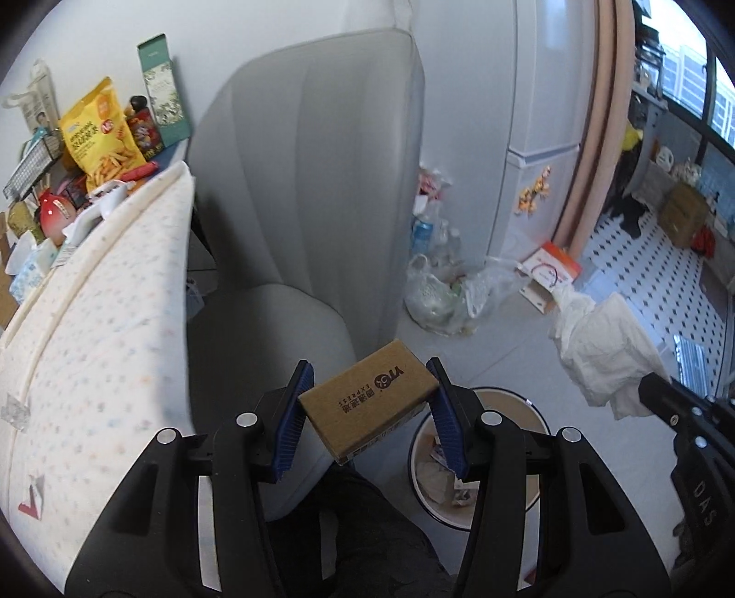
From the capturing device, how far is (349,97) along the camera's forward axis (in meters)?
0.270

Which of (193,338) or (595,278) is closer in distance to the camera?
(193,338)

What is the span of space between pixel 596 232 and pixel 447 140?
3.836ft

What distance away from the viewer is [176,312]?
0.197 m

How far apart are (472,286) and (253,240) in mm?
608

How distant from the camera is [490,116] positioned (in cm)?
60.3

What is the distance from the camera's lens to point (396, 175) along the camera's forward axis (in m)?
0.230

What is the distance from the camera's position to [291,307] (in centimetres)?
54.7

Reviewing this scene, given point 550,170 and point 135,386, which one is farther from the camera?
point 550,170

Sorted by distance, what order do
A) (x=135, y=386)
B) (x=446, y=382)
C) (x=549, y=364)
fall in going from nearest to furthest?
(x=446, y=382)
(x=135, y=386)
(x=549, y=364)

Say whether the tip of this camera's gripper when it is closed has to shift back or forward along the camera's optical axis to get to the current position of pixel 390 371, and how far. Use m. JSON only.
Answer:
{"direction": "back", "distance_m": 0.030}

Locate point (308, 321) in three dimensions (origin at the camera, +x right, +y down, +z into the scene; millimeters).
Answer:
(-110, 50, 521)

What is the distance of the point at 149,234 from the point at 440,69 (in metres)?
0.855

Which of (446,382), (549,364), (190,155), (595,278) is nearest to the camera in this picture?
(446,382)

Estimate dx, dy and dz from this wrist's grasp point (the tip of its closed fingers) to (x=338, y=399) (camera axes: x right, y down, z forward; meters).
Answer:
(-0.010, 0.002, -0.038)

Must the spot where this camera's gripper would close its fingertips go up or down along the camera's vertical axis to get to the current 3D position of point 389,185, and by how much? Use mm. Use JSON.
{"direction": "up", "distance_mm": 131}

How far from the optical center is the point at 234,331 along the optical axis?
52.0 centimetres

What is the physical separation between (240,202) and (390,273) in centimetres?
35.4

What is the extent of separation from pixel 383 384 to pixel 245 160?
0.478 m

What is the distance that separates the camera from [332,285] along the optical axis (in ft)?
1.598

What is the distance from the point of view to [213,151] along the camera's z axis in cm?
41.3

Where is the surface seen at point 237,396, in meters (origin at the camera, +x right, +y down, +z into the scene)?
(-0.229, 0.178, 0.438)

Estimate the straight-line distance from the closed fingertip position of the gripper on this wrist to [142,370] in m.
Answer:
0.156

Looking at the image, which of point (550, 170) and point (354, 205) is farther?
point (550, 170)

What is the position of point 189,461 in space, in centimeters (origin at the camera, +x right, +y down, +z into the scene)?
(-5.2, 4.9, 6.0)

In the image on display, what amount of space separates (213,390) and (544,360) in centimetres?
99.1

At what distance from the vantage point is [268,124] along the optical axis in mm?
380
